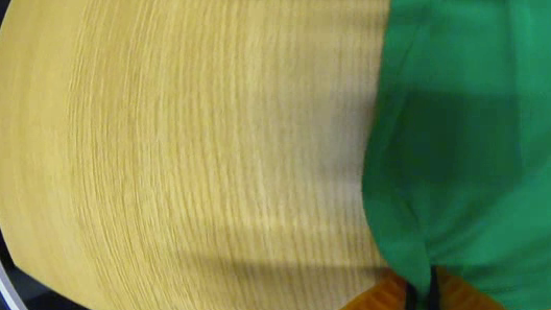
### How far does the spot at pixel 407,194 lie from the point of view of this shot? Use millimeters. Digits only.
135

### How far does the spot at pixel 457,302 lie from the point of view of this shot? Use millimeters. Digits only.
100

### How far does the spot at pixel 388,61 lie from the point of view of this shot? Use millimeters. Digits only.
128

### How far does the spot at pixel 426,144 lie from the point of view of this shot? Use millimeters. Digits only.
129

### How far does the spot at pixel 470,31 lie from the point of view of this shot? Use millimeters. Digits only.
115

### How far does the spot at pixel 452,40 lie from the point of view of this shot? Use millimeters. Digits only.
119

